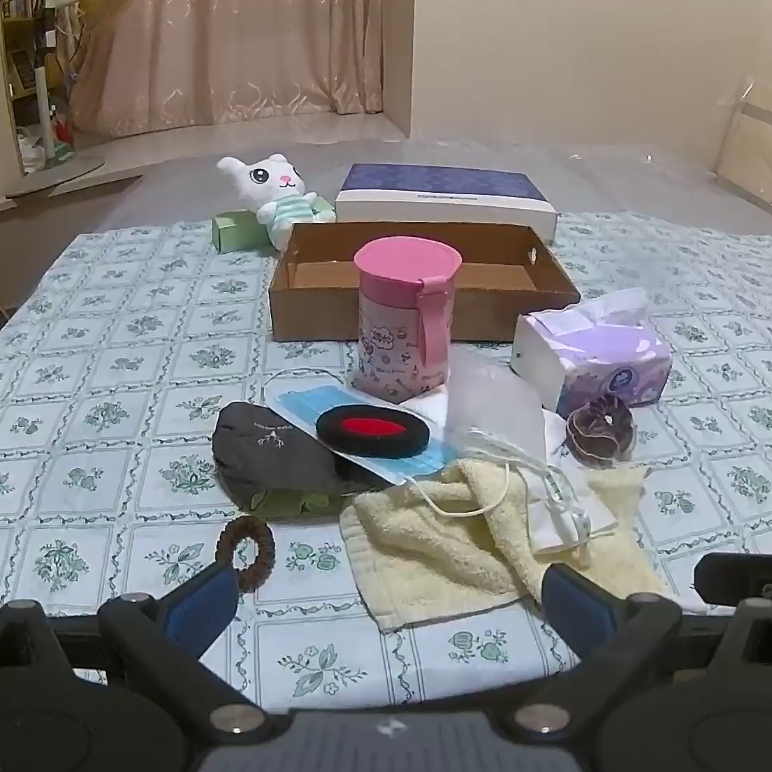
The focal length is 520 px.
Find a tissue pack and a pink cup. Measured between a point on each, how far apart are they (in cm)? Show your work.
Tissue pack: at (584, 351), depth: about 44.2 cm
Pink cup: at (405, 310), depth: about 41.8 cm
Difference across the image: about 16.4 cm
Depth difference = 44.2 - 41.8 = 2.4 cm
Straight-line distance = sqrt(difference across the image^2 + depth difference^2) = sqrt(16.4^2 + 2.4^2) = 16.6 cm
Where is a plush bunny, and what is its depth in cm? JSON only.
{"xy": [270, 187], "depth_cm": 68.0}
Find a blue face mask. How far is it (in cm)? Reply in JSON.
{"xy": [308, 399], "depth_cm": 46.0}
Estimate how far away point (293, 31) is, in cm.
165.3
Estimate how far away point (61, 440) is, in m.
0.432
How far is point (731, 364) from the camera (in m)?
0.558
